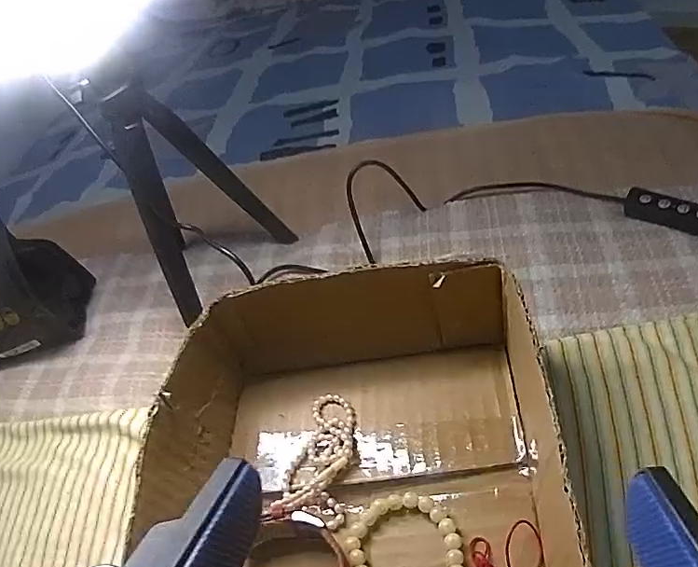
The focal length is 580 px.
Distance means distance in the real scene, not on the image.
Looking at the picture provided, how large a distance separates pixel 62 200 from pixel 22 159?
11.83 inches

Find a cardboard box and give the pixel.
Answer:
(555, 410)

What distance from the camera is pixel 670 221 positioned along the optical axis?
1.111ft

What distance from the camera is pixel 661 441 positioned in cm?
23.7

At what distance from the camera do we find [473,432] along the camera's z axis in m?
0.27

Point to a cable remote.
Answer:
(677,210)

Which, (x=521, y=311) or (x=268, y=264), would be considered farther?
(x=268, y=264)

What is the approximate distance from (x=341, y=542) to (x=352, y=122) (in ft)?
1.43

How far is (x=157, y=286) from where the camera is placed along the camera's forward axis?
1.444 feet

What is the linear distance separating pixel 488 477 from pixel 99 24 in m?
0.32

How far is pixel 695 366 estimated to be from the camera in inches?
10.14

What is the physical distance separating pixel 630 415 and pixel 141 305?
35.1 centimetres

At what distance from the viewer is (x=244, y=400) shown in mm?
322

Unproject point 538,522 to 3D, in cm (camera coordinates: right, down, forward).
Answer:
(8.2, 10.6, 22.9)

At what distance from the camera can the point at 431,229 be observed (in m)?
0.40

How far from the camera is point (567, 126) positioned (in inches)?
17.94

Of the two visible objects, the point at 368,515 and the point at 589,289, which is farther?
the point at 589,289

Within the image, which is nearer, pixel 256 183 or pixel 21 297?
pixel 21 297

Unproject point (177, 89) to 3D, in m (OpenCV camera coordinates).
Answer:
(-0.259, -0.283, 0.787)
